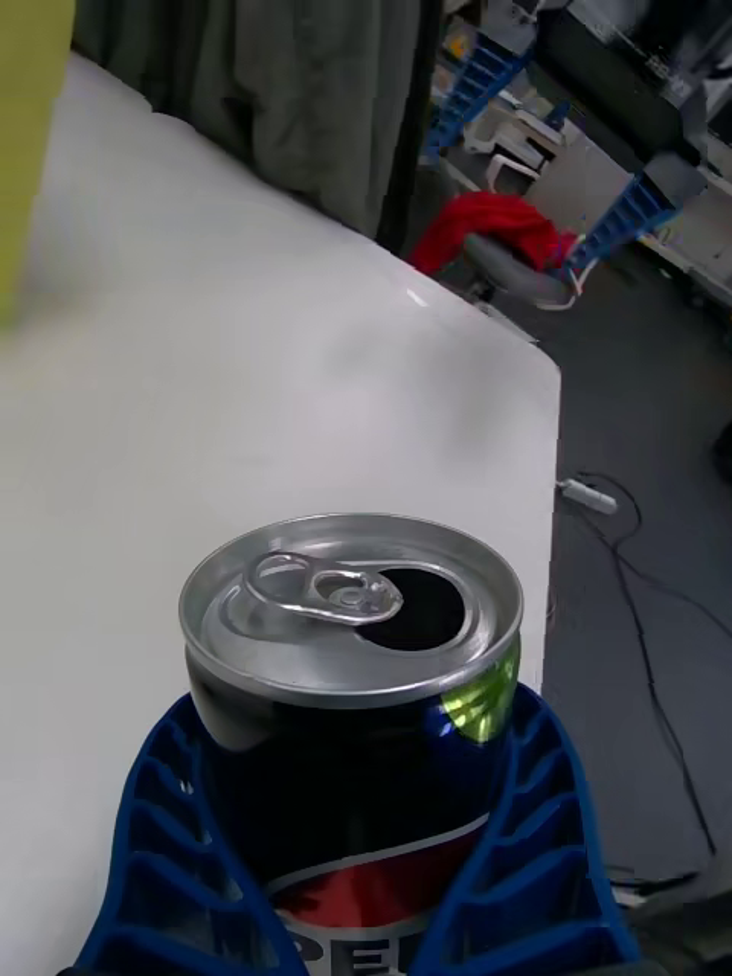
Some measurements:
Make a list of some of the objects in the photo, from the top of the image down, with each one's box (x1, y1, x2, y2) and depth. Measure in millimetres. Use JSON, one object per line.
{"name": "grey chair", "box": [436, 159, 575, 310], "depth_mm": 2258}
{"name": "red cloth", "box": [409, 191, 576, 274], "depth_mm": 2234}
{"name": "white power strip", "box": [557, 479, 618, 515], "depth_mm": 2142}

